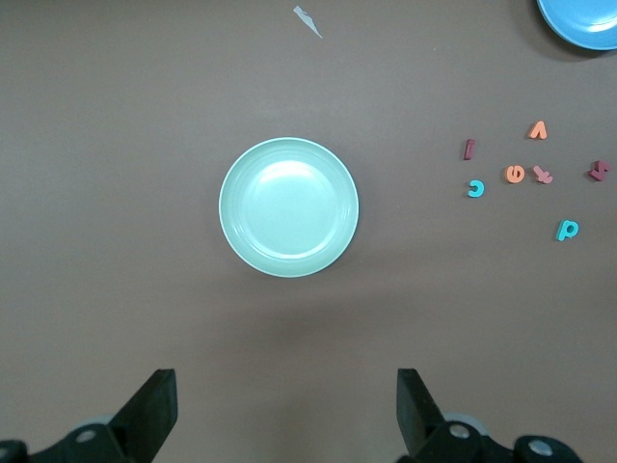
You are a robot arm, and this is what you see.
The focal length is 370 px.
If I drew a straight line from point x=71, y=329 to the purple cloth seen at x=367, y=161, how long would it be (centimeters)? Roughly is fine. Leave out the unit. no purple cloth in view
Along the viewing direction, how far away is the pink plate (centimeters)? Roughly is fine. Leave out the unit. not in frame
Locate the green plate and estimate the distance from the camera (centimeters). x=288, y=206, 55 centimeters
